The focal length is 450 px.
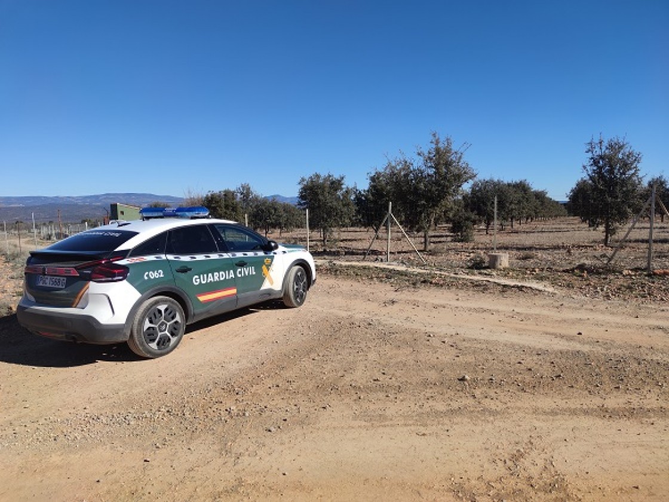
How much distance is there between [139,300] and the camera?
194 inches

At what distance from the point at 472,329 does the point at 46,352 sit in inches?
218

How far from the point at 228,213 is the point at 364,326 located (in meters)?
20.8

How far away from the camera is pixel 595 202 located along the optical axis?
70.5ft

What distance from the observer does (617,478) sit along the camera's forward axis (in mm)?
2928

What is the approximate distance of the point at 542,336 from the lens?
19.4 ft

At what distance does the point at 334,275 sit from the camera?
38.0ft

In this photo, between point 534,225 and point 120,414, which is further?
point 534,225

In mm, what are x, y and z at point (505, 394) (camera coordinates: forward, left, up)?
(4141, -1570, -1317)

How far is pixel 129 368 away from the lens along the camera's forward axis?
16.3ft

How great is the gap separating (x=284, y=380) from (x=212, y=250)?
2.28 metres

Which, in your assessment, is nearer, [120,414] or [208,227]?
[120,414]

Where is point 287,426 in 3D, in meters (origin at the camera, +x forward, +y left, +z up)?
(3.65, 0.39, -1.43)

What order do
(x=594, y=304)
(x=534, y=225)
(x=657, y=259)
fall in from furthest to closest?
(x=534, y=225)
(x=657, y=259)
(x=594, y=304)

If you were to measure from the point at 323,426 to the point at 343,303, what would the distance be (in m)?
4.43

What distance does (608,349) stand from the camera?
5.30m

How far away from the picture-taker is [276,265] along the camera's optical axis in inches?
277

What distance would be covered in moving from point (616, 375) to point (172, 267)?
4.95 metres

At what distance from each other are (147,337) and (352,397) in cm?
249

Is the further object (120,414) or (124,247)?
(124,247)

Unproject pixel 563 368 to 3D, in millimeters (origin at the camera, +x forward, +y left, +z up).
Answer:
(4738, -2413, -1236)

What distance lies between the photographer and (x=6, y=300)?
8867 mm

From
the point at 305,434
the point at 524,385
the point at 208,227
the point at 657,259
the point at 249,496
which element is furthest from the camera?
the point at 657,259
